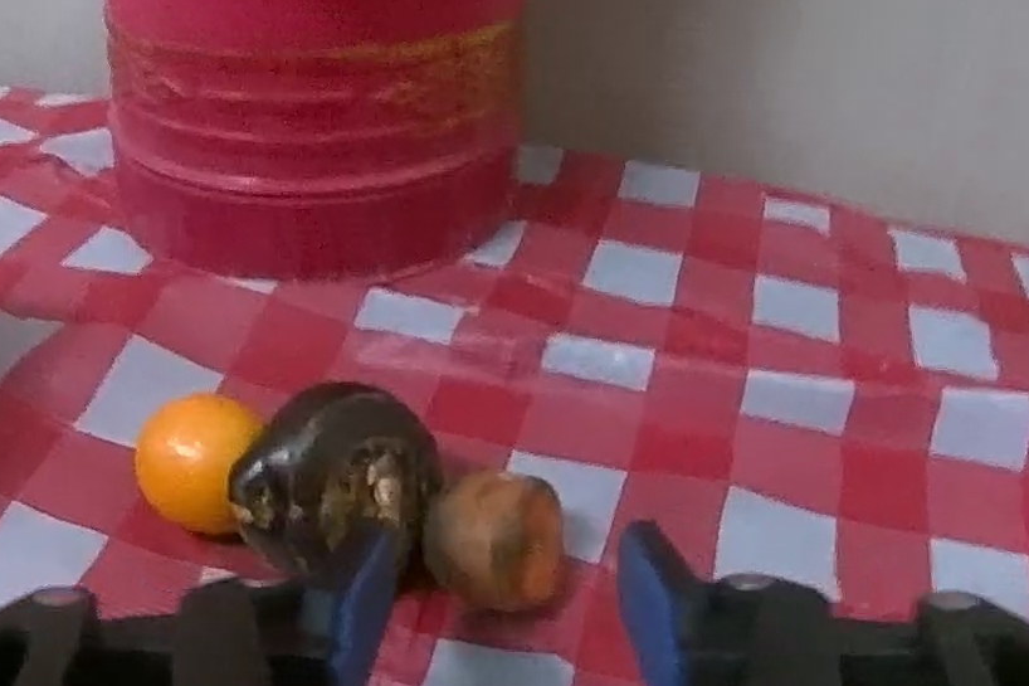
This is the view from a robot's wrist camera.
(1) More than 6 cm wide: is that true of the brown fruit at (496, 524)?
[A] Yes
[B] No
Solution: [B] No
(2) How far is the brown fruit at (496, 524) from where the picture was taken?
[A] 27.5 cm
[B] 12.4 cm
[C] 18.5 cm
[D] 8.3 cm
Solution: [C] 18.5 cm
